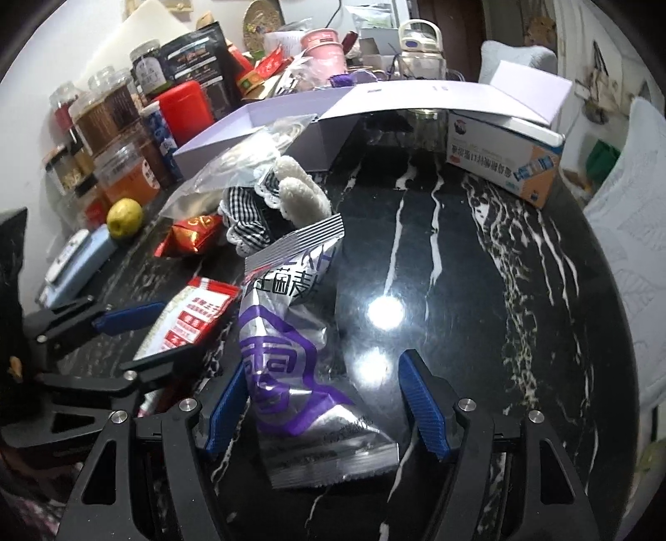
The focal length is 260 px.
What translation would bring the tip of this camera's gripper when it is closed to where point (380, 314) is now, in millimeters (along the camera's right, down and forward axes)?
(29, -19, 15)

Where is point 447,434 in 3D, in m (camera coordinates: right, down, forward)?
(0.037, 0.046, 0.063)

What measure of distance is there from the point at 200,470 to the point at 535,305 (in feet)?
0.607

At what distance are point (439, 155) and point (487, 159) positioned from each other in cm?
7.0

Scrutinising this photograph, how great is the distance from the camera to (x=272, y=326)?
9.6cm

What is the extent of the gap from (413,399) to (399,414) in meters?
0.020

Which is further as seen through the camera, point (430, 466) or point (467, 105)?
point (467, 105)

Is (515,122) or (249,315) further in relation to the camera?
(515,122)

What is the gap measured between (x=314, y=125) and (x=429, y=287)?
18.5 centimetres

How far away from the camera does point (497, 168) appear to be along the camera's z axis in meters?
0.188

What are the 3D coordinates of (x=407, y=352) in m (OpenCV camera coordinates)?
(0.038, 0.033, 0.114)

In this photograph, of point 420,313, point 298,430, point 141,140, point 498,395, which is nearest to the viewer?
point 298,430

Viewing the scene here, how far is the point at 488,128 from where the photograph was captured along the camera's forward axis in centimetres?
16.7

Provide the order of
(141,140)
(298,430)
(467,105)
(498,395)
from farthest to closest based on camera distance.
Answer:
(141,140) → (467,105) → (498,395) → (298,430)

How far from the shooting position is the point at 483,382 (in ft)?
0.352

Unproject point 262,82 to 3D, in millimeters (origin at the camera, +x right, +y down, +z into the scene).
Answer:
(-133, -408, 388)

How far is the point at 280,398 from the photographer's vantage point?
0.082 m

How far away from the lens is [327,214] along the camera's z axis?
0.539ft

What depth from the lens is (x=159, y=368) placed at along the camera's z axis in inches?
4.38

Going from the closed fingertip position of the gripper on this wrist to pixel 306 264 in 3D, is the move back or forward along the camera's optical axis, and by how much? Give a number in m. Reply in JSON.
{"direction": "back", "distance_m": 0.020}

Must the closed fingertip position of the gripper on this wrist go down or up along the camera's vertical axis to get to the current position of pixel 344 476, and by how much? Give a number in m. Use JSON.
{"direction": "down", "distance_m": 0.031}

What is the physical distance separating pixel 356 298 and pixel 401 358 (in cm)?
4.9

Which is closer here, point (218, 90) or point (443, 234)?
point (443, 234)

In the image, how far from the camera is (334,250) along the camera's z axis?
113mm

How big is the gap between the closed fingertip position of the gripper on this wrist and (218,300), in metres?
0.083

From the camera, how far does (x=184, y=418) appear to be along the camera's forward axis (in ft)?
0.213

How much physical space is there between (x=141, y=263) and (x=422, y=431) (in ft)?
0.962
